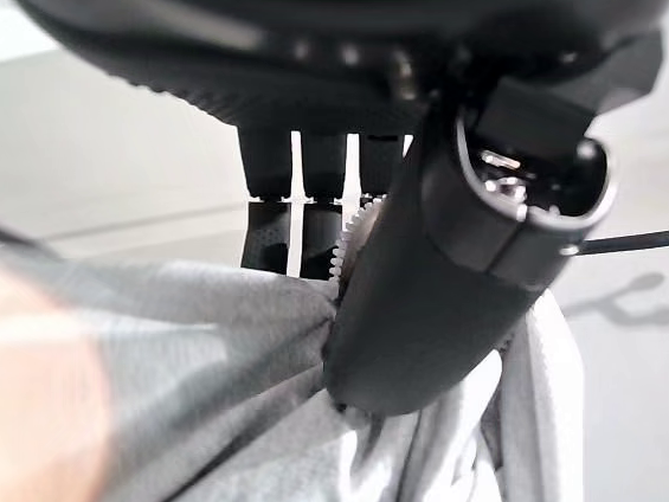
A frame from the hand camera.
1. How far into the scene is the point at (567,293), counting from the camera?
67.6cm
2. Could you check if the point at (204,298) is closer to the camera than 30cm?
Yep
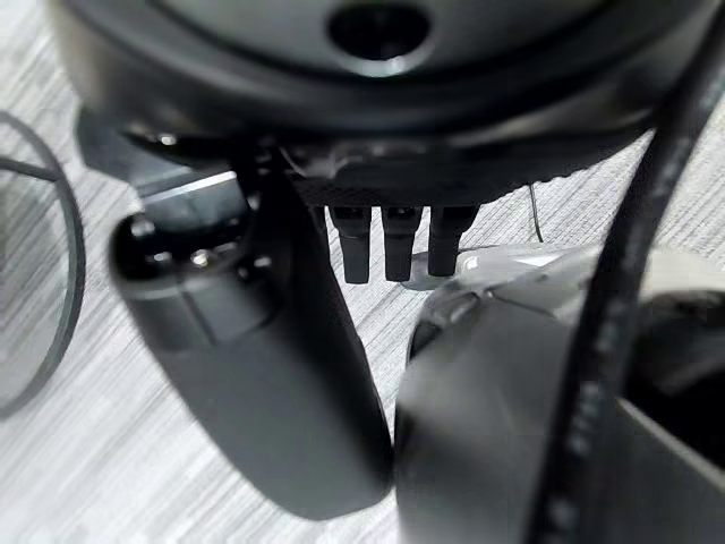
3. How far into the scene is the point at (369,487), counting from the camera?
8.8cm
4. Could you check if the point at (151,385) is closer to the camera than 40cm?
Nope
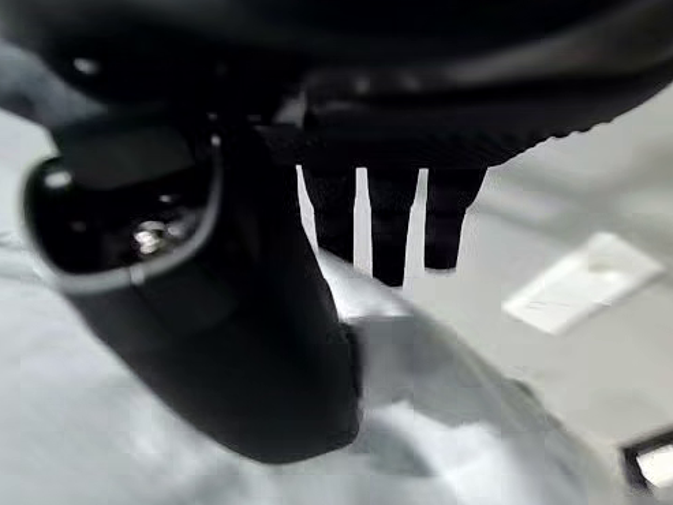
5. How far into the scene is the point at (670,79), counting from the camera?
6.5cm
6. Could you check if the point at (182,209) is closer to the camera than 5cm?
Nope
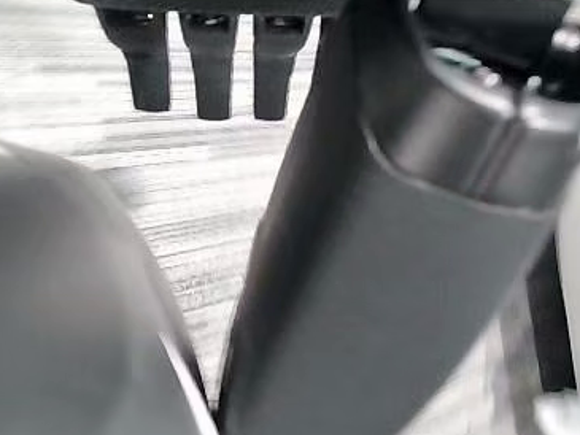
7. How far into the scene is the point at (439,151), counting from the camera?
5.8cm
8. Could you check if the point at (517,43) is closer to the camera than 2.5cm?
Nope
